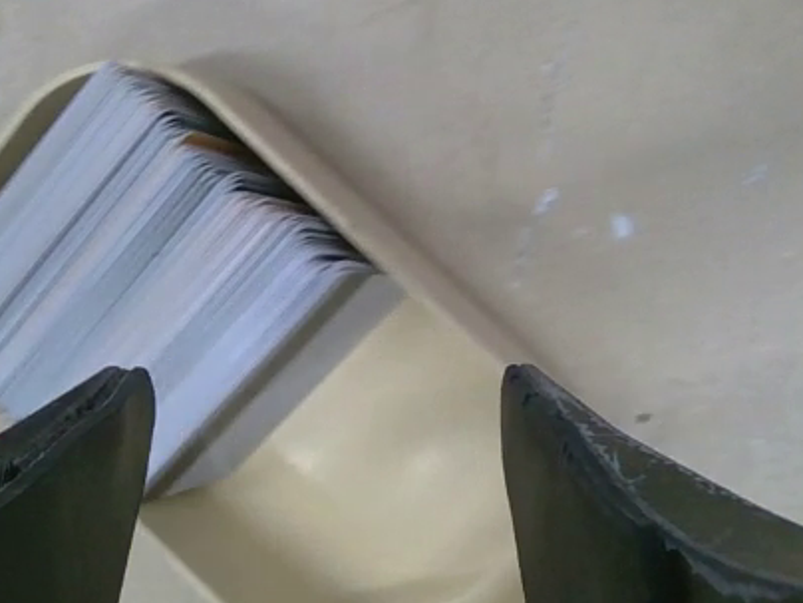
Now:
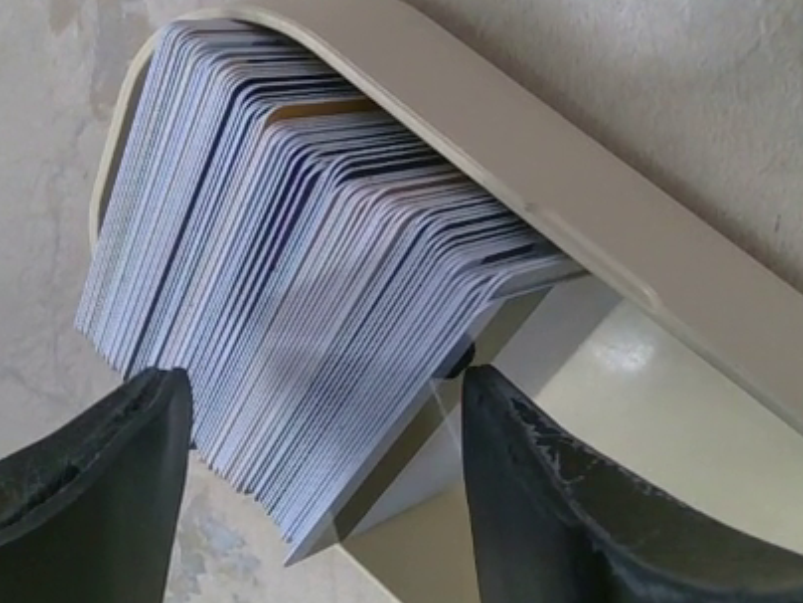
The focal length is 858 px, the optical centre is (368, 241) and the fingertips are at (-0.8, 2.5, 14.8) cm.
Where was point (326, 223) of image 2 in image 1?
[208, 225]
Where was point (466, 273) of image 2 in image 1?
[308, 265]
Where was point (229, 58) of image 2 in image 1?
[155, 94]
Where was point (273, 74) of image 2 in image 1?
[183, 112]
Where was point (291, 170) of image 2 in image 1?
[190, 180]
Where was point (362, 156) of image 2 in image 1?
[243, 177]
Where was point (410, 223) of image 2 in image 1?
[276, 226]
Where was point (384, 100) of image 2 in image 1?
[256, 144]
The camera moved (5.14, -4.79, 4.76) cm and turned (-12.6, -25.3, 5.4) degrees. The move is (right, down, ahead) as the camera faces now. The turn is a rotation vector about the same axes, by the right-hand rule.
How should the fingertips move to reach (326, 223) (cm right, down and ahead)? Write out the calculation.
In image 1: (208, 225)
Lens distortion: small
Without the rotation = (208, 225) rotated by (12.6, 25.3, -5.4) degrees = (585, 25)
Disparity in x = 585 - 326 = 259 px
Pixels from centre = 585 - 368 = 217 px
Depth = (focal length * move right - pixels from centre * move ahead) / disparity = (858 * 5.14 - 217 * 4.76) / 259 = (4410.12 - 1032.92) / 259 = 3377.2 / 259 = 13.0 cm
Right of the camera = (x - centre x) * depth / focal length = (326 - 368) * 13.0 / 858 = -0.6 cm
Down from the camera = (y - centre y) * depth / focal length = (223 - 241) * 13.0 / 858 = -0.3 cm
From the fingertips = (right, down, depth) - fingertips = (-0.6, -0.3, 13.0) - (-0.8, 2.5, 14.8) = (0.2, -2.8, -1.8) cm
Between the fingers? no
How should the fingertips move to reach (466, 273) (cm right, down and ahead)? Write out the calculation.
In image 1: (308, 265)
Lens distortion: small
Without the rotation = (308, 265) rotated by (12.6, 25.3, -5.4) degrees = (699, 53)
Disparity in x = 699 - 466 = 233 px
Pixels from centre = 699 - 368 = 331 px
Depth = (focal length * move right - pixels from centre * move ahead) / disparity = (858 * 5.14 - 331 * 4.76) / 233 = (4410.12 - 1575.56) / 233 = 2834.56 / 233 = 12.2 cm
Right of the camera = (x - centre x) * depth / focal length = (466 - 368) * 12.2 / 858 = 1.4 cm
Down from the camera = (y - centre y) * depth / focal length = (273 - 241) * 12.2 / 858 = 0.5 cm
From the fingertips = (right, down, depth) - fingertips = (1.4, 0.5, 12.2) - (-0.8, 2.5, 14.8) = (2.2, -2.0, -2.6) cm
Between the fingers? no
